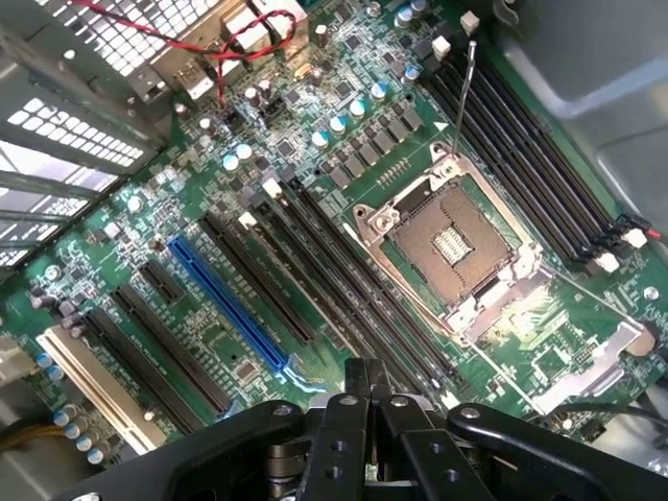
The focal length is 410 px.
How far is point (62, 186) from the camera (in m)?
0.187
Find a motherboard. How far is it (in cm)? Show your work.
Pixel: (309, 229)
Edge pixels: (43, 252), (605, 188)
Apparent span = √((605 - 43)² + (252 - 188)²) = 566 px
True span ≈ 31.9 cm
Distance from the camera = focal length × true span / apparent span = 410 × 31.9 / 566 = 23.1 cm
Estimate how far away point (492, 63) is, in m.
0.229
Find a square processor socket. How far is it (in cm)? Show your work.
Pixel: (446, 237)
Edge pixels: (420, 206), (484, 284)
Apparent span = √((484 - 420)² + (284 - 206)²) = 101 px
True span ≈ 5.8 cm
Distance from the camera = focal length × true span / apparent span = 410 × 5.8 / 101 = 23.5 cm
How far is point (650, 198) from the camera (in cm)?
21.4
